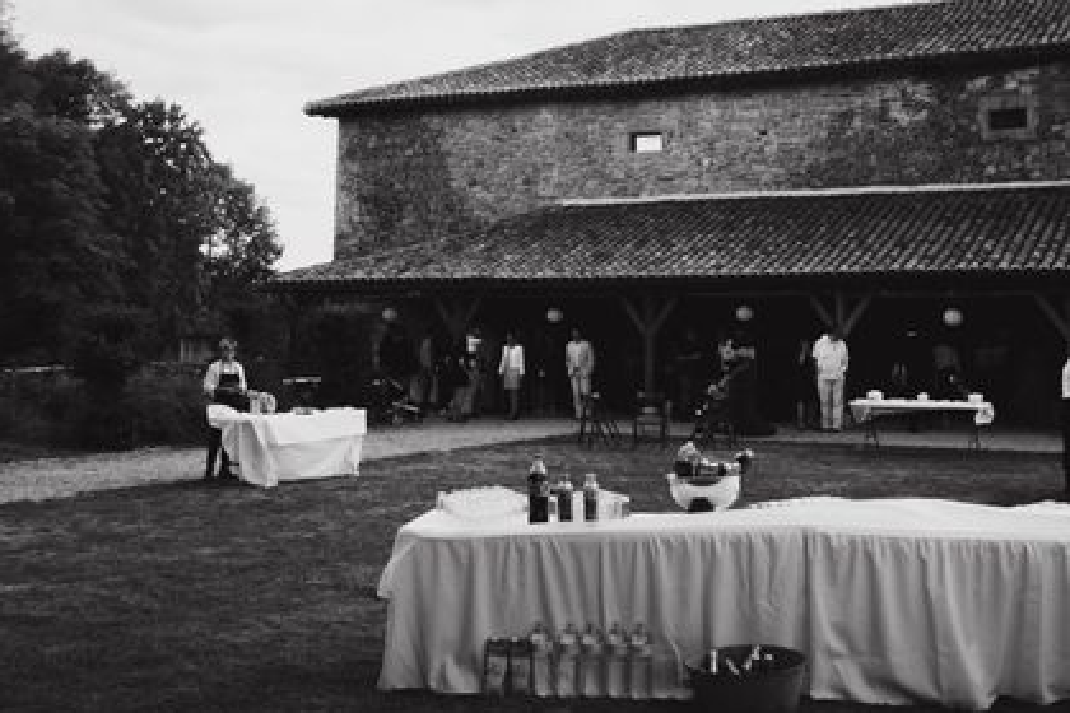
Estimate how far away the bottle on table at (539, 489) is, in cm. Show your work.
Opposite edges: (538, 455), (540, 523)
True size ≈ 31.0 cm
Apparent size = √((540 − 538)² + (523 − 455)²) = 68 px
Focal length ≈ 1260 px
Distance = focal length × true size / apparent size = 1260 × 31.0 / 68 = 574.4 cm
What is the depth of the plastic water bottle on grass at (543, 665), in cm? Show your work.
Opposite edges: (543, 625), (548, 697)
True size ≈ 30.9 cm
Apparent size = √((548 − 543)² + (697 − 625)²) = 72 px
Distance = focal length × true size / apparent size = 1260 × 30.9 / 72 = 540.8 cm
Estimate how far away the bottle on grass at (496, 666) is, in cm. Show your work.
Opposite edges: (497, 637), (497, 695)
True size ≈ 24.9 cm
Apparent size = 695 − 637 = 58 px
Distance = focal length × true size / apparent size = 1260 × 24.9 / 58 = 540.9 cm
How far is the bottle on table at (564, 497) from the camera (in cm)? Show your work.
Opposite edges: (563, 472), (565, 522)
True size ≈ 22.6 cm
Apparent size = √((565 − 563)² + (522 − 472)²) = 50 px
Distance = focal length × true size / apparent size = 1260 × 22.6 / 50 = 569.5 cm
